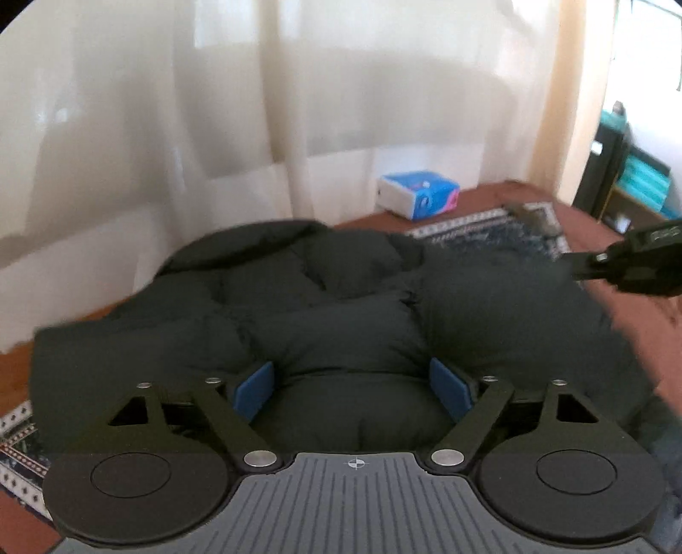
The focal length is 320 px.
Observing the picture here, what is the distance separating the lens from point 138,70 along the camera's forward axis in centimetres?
21.2

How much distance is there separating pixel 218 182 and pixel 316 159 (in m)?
0.150

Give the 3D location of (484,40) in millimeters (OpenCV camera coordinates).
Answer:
(262, -507, 439)

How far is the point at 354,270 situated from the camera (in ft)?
1.038

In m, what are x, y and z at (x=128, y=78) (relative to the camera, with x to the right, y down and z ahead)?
(-0.233, -0.226, 0.209)

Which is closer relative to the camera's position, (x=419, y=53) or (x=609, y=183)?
(x=419, y=53)

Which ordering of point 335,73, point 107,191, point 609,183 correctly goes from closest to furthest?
point 107,191
point 335,73
point 609,183

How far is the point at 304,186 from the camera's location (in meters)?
0.446

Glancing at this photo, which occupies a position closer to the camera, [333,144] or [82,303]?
[82,303]

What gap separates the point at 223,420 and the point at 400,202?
49.7cm

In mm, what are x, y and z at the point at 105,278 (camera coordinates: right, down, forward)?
(-320, -22, 322)

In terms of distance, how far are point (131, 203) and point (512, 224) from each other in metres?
0.623

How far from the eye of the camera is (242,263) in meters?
0.307

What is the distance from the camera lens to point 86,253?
28.7 centimetres

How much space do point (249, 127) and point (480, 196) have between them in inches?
20.32

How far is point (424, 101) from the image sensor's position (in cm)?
47.7

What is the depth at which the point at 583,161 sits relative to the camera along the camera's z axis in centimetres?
88.2

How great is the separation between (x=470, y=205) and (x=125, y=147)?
1.972ft

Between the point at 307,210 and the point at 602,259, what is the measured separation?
0.399m

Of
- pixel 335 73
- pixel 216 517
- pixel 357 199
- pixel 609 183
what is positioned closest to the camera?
pixel 216 517

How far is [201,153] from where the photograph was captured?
323 mm

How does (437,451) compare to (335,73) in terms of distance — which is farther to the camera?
(335,73)

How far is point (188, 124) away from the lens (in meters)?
0.291
